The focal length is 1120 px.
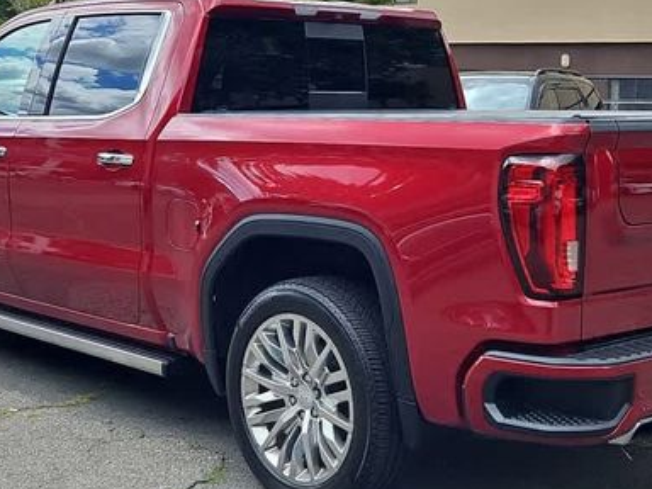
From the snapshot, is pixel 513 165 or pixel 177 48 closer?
pixel 513 165

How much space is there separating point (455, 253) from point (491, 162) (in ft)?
1.08

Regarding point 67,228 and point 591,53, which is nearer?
point 67,228

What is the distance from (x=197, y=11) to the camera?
4.98m

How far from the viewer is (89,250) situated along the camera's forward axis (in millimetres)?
5193

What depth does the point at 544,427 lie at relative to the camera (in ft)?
11.5

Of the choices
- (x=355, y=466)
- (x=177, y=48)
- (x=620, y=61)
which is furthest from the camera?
(x=620, y=61)

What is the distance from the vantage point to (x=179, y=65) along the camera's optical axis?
16.2 feet

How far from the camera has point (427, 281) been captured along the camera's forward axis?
3724 millimetres

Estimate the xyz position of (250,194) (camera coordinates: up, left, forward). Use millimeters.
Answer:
(196, 295, 4373)

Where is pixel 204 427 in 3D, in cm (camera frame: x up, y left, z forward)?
(-86, 57, 532)

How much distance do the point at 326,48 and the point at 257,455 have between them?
2053 millimetres

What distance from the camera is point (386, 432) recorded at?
395cm

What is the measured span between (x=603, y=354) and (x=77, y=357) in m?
3.87

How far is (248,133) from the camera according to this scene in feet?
14.5

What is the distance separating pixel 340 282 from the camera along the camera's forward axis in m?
4.24

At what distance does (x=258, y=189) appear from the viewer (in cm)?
434

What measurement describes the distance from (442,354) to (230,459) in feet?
5.00

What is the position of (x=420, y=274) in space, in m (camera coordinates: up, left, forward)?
(-0.10, -0.31, 3.74)

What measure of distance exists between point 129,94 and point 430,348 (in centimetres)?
211

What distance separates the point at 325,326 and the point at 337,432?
40cm

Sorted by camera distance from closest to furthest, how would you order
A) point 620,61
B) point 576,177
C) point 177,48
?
1. point 576,177
2. point 177,48
3. point 620,61

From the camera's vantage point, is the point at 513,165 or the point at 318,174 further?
the point at 318,174
